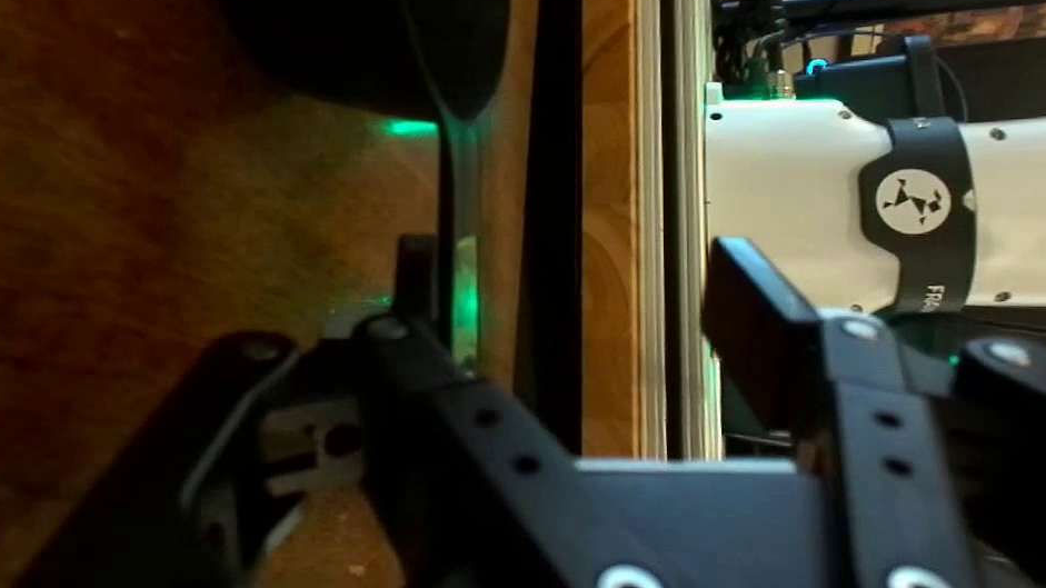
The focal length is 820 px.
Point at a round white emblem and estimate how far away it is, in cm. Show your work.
Location: (910, 197)
Opposite edges: (913, 169), (913, 233)
Apparent size = 233 - 169 = 64 px
Actual size ≈ 3.6 cm
Distance from the camera = focal length × actual size / apparent size = 820 × 3.6 / 64 = 46.1 cm
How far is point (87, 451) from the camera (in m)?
0.118
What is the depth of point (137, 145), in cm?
12.9
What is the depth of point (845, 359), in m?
0.115
